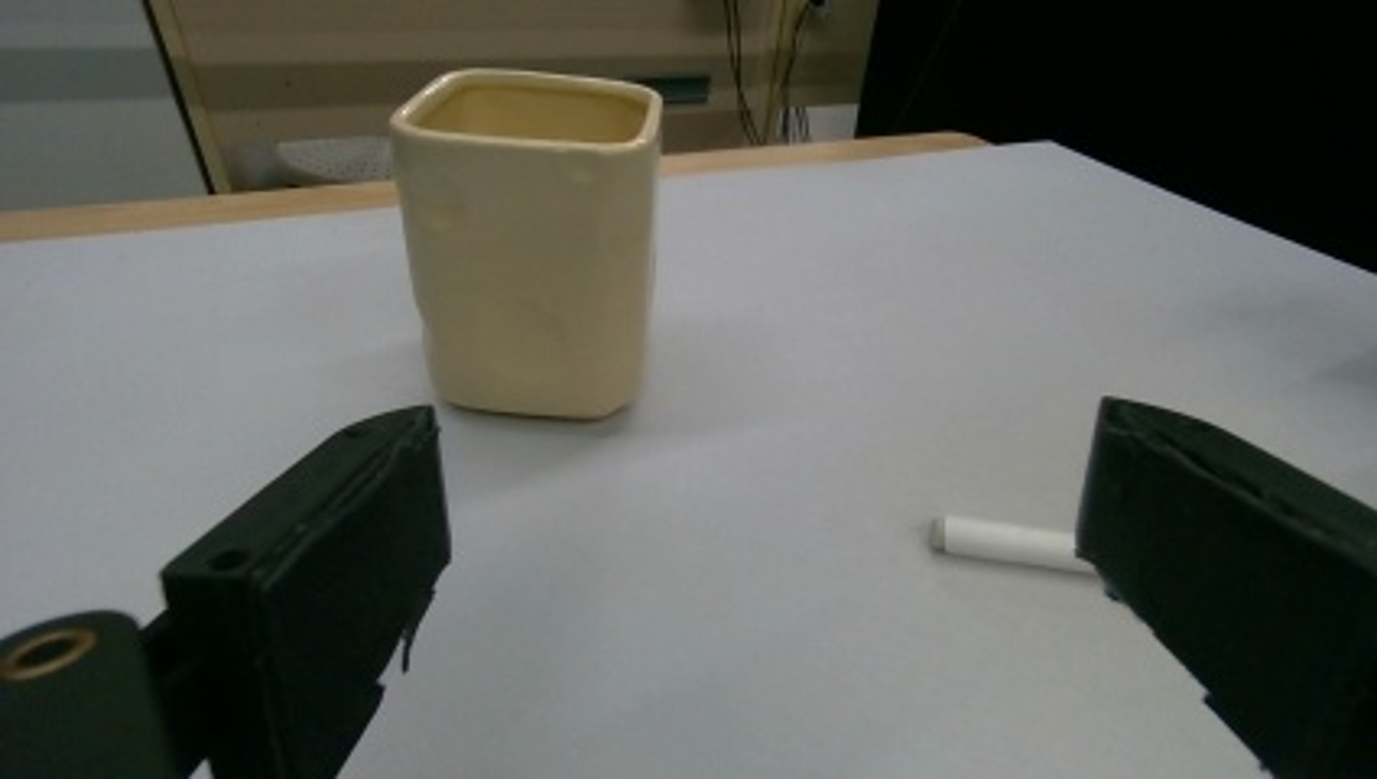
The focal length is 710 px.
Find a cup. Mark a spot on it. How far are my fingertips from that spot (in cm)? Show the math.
Where the fingertips would meet: pixel (749, 436), depth ≈ 11.4 cm
Cup: pixel (524, 147), depth ≈ 20.5 cm
Forward = object depth − fingertip depth = 20.5 − 11.4 = 9.1 cm
Right of the fingertips ≈ -5.8 cm
Down from the fingertips ≈ -7.8 cm
Total distance = √(forward² + right² + down²) = √(9.1² + (-5.8)² + (-7.8)²) = 13.3 cm
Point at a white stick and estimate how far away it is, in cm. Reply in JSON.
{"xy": [969, 537], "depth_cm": 23.8}
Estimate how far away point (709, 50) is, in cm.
153.8
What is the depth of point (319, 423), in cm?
26.6
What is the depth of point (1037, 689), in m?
0.202
